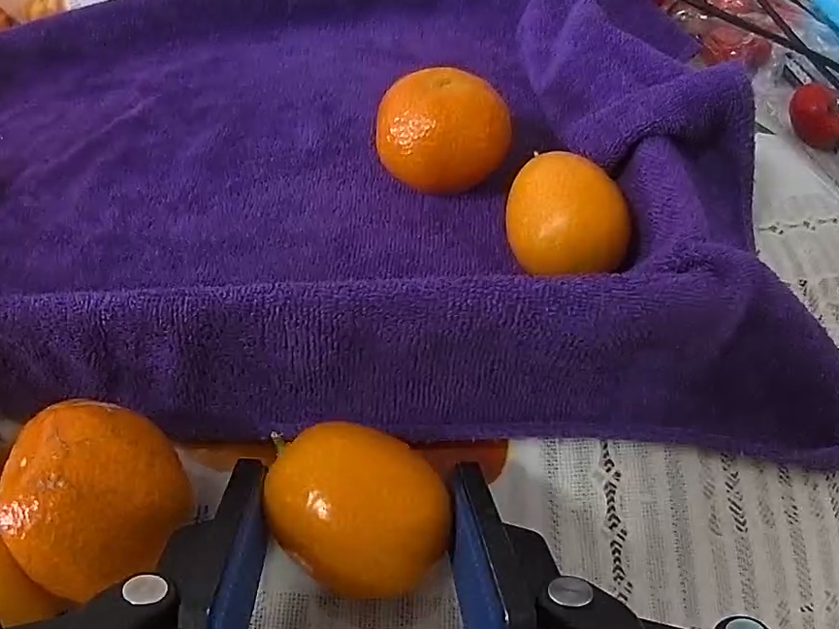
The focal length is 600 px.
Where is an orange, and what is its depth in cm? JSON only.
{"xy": [445, 132], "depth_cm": 16.0}
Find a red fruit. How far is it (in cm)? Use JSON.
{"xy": [818, 123], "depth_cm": 18.1}
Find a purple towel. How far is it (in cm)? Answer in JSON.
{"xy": [187, 237], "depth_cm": 18.1}
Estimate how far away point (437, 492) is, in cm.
10.5
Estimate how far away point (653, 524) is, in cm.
11.6
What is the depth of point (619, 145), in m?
0.15
